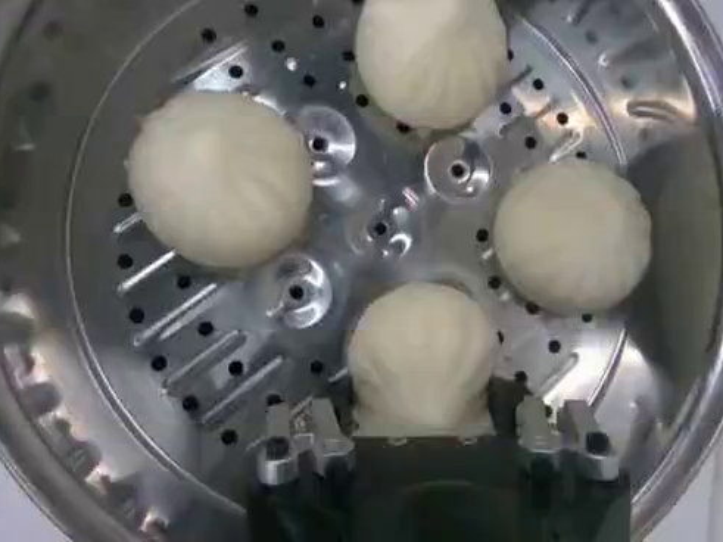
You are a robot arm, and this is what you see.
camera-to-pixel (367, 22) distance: 21.6 centimetres
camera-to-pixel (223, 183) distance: 18.7 centimetres
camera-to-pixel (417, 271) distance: 23.5 centimetres
